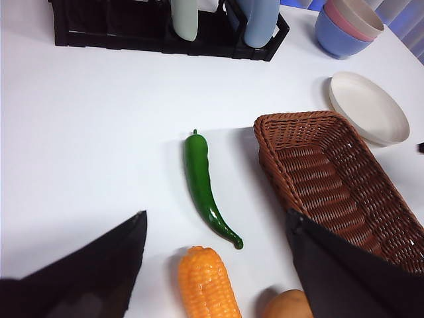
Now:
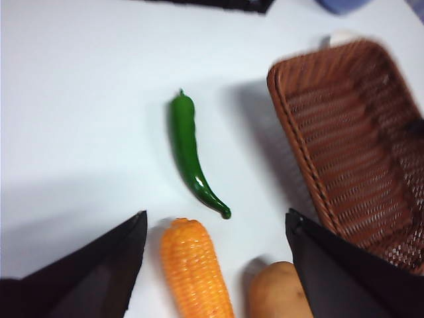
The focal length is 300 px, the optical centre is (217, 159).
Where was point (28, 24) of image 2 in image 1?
[63, 78]
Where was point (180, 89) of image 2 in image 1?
[194, 129]
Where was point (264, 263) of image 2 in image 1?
[276, 292]
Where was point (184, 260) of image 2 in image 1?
[200, 285]
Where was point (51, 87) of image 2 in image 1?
[83, 130]
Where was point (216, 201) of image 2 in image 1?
[229, 231]
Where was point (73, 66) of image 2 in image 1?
[102, 112]
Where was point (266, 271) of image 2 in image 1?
[278, 298]
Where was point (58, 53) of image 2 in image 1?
[89, 102]
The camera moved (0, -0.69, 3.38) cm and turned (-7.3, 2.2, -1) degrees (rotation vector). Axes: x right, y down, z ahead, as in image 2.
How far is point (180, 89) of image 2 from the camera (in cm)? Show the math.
Same point in image 1: (194, 129)
Lens distortion: small
Without the rotation = (194, 129) rotated by (7.3, -2.2, 1) degrees = (183, 89)
Shift in x = 183 - 180 = 3 px, too small to triangulate
Depth: about 40.3 cm
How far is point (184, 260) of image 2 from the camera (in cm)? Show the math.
Same point in image 1: (200, 285)
Lens distortion: small
Without the rotation = (200, 285) rotated by (7.3, -2.2, 1) degrees = (188, 242)
Shift in y = 242 - 260 = -18 px
Pixels from centre = 242 - 159 = 83 px
Depth = (focal length * move down - pixels from centre * move ahead) / shift = (300 * (-0.69) - 83 * 3.38) / (-18) = (-207 - 280.54) / (-18) = -487.54 / (-18) = 27.1 cm
